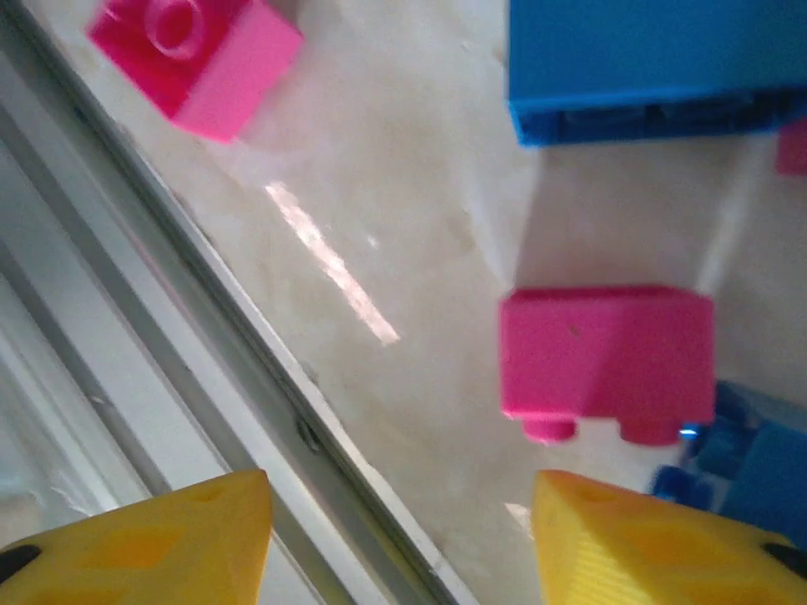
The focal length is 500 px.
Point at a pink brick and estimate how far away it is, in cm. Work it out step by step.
Location: (605, 354)
Edge pixels: (499, 365), (714, 365)
Size in the image = 714 - 499 = 215 px
True size ≈ 3.1 cm
Depth = focal length × true size / size in the image = 500 × 3.1 / 215 = 7.2 cm
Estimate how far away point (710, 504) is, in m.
0.08
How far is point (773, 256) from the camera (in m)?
0.10
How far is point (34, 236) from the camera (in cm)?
14.8
